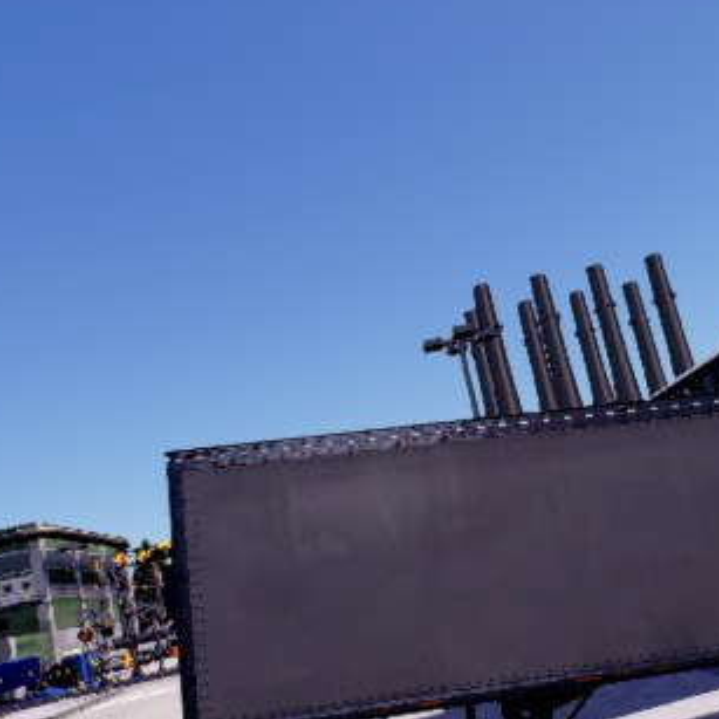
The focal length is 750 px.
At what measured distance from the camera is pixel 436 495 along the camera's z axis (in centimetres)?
762

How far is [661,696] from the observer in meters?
10.4

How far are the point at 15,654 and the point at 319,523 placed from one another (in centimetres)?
6459

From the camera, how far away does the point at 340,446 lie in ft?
25.5

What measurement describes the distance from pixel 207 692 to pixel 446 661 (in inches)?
91.1

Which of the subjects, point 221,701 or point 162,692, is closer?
point 221,701

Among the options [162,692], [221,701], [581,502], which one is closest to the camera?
[221,701]

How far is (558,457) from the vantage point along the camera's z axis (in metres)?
7.70

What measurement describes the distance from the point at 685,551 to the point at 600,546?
2.99 ft

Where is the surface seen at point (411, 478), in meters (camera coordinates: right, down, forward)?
(0.56, 1.29, 7.67)

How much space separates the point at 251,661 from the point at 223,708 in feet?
1.62

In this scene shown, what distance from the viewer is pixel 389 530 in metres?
7.52

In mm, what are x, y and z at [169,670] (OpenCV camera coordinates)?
(-12367, 20914, 49478)

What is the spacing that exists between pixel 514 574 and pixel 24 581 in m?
70.8

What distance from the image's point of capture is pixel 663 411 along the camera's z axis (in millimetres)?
7805

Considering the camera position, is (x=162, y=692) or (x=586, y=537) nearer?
(x=586, y=537)

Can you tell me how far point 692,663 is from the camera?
700 centimetres

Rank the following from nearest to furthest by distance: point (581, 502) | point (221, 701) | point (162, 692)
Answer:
point (221, 701)
point (581, 502)
point (162, 692)

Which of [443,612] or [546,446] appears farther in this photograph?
[546,446]

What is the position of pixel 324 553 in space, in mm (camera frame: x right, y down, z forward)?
(-332, 2003, 7469)

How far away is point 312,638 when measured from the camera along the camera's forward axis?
723cm

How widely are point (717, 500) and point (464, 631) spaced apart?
3.06 m

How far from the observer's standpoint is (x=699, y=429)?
775 cm
